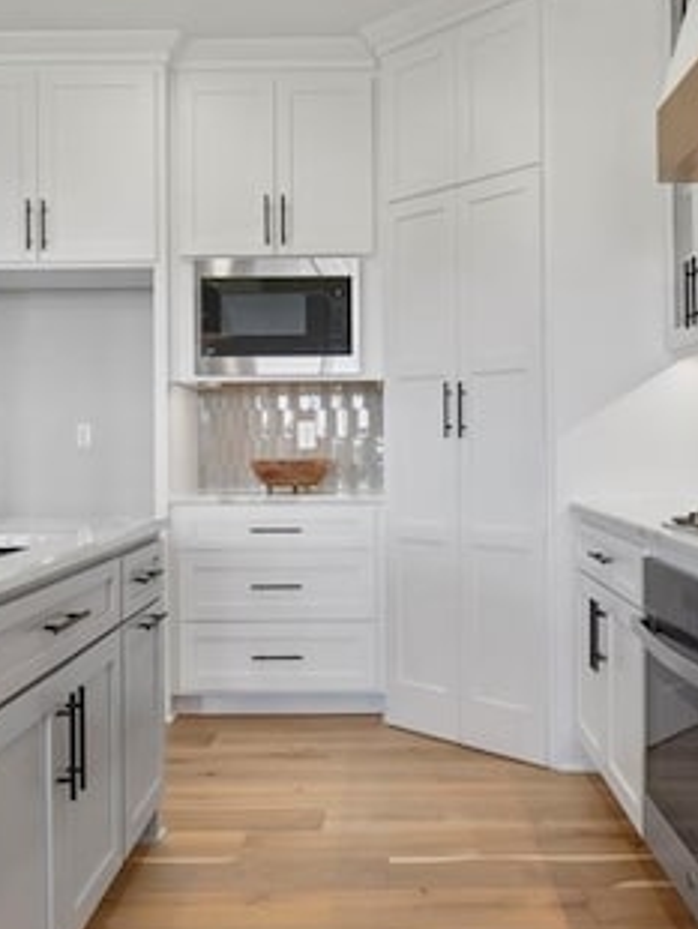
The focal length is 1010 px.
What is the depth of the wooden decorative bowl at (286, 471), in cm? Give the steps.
Edge pixels: (250, 468), (331, 468)
Real size: about 35.0 cm
Size in the image = 331 - 250 = 81 px
Depth = focal length * real size / size in the image = 1010 * 35.0 / 81 = 436.4 cm
